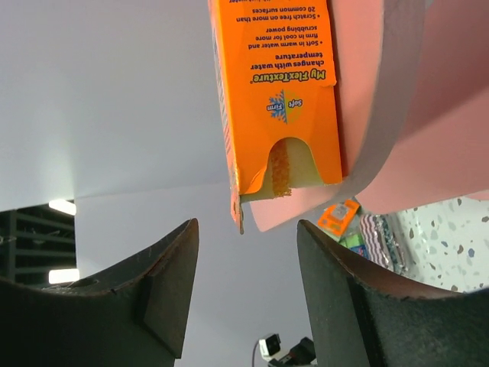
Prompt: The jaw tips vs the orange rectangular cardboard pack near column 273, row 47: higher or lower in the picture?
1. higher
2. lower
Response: 2.

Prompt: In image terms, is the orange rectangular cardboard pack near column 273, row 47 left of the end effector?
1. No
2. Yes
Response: 1.

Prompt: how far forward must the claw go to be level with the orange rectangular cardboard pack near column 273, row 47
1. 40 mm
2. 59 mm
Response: 1.

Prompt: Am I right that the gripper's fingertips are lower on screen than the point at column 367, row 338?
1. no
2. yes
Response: 1.

